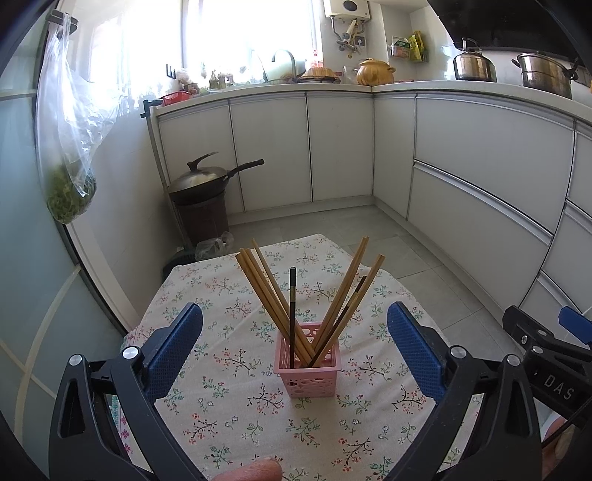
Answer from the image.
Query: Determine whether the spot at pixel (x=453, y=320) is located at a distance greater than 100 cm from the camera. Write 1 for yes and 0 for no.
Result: 0
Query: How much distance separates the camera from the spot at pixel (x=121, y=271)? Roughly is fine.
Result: Around 23 in.
